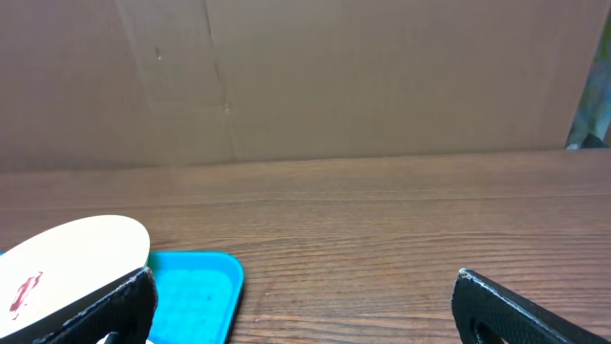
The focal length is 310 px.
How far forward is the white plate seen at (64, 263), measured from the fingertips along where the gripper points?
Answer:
About 214 millimeters
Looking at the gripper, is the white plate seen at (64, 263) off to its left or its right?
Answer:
Left
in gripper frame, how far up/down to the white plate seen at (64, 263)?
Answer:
Down 182 millimeters
